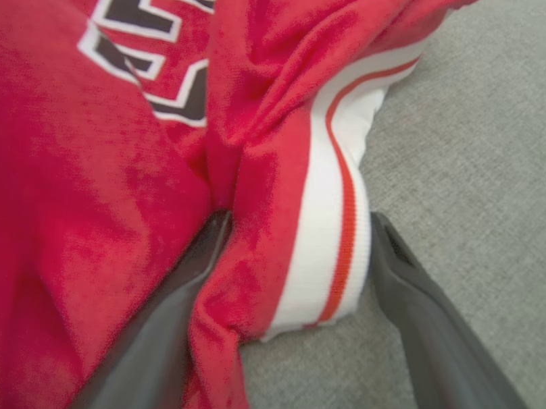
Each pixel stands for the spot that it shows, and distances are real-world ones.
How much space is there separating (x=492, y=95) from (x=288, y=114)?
10.3 centimetres

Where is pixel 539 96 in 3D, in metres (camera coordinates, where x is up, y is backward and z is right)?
(0.050, -0.143, 0.123)

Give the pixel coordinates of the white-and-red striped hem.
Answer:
[329, 243]

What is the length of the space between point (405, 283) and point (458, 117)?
0.271ft

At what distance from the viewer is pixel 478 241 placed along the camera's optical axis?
99 millimetres

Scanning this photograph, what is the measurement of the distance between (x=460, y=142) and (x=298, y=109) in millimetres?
68

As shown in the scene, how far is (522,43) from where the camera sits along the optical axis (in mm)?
164

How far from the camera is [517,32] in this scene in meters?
0.170

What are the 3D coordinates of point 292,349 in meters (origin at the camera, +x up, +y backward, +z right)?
(-0.035, -0.078, 0.005)

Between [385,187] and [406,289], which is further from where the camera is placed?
[385,187]

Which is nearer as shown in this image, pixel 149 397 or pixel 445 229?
pixel 149 397

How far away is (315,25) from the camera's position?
97 mm

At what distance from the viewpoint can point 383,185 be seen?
4.06 inches

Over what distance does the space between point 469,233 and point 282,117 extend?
6.9cm

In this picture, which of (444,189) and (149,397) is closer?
(149,397)

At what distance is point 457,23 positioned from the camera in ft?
0.530

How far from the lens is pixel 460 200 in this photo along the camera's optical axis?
4.16 inches

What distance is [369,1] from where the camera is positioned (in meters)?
0.096
